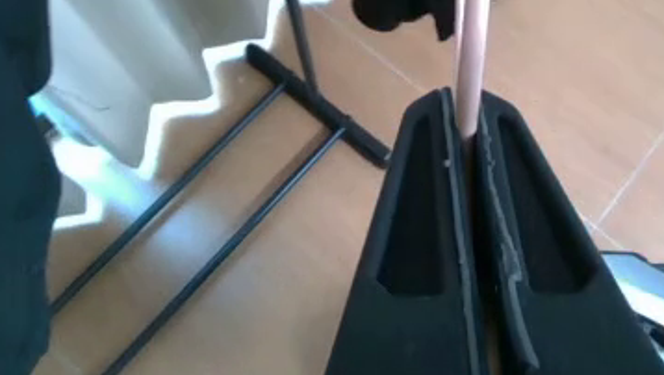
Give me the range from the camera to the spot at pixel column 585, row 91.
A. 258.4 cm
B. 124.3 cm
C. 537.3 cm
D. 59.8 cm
B
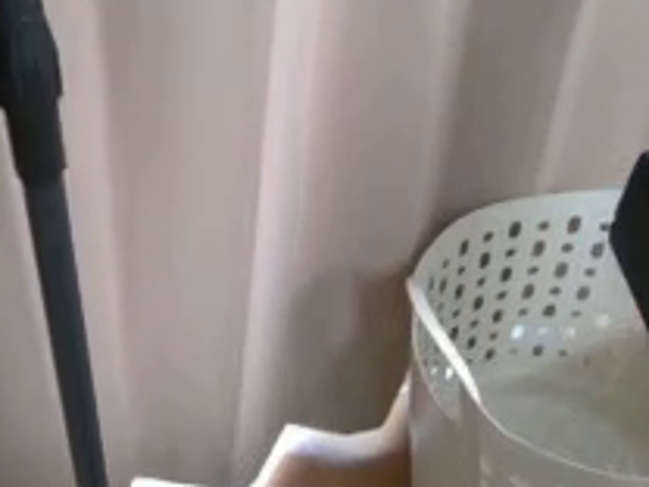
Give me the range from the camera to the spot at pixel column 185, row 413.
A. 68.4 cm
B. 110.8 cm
B
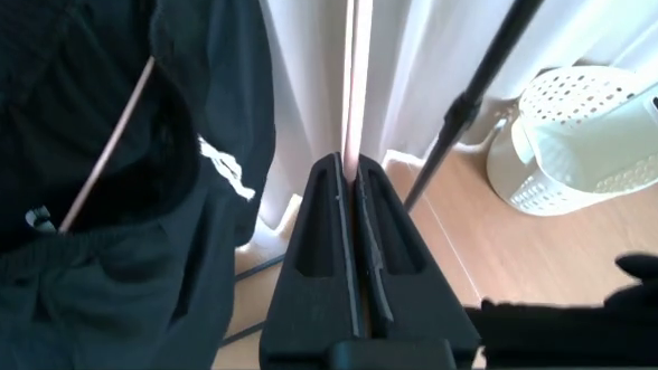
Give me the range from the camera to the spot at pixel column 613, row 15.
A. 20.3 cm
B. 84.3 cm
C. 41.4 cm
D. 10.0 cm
B
